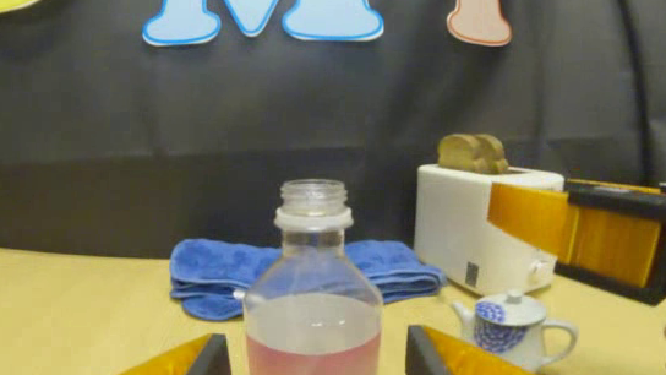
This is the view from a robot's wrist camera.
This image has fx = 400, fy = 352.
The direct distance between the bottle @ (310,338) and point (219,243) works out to 41.2 cm.
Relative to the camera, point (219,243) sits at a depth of 53.2 cm.
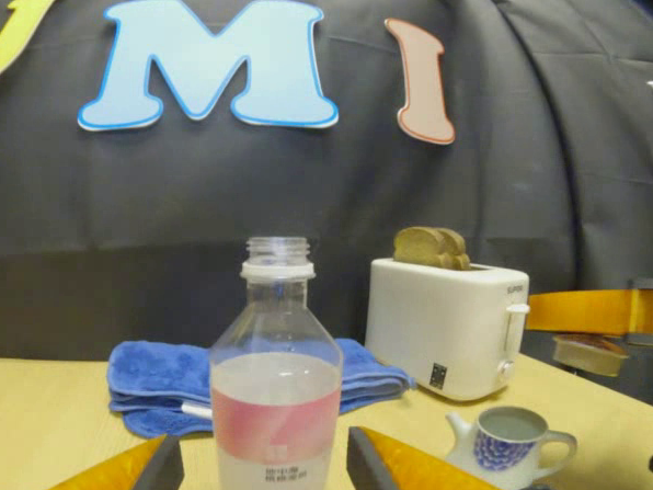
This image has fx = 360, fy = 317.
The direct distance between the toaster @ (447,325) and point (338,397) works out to 29.0 cm.
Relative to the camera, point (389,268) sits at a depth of 48.7 cm.
